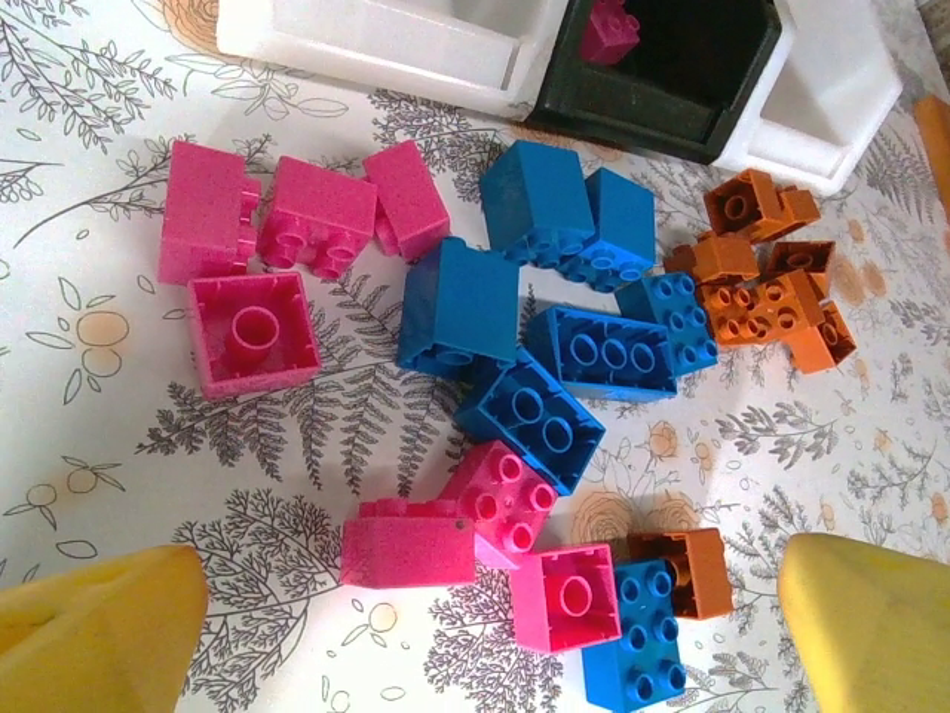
Answer true or false: in the wrist camera view, the gripper is to the left of the pink square plastic brick at [253, 330].
=> False
Taking max over x of the image's centre point and the pink square plastic brick at [253, 330], which would be picked, the centre or the object?
=> The centre
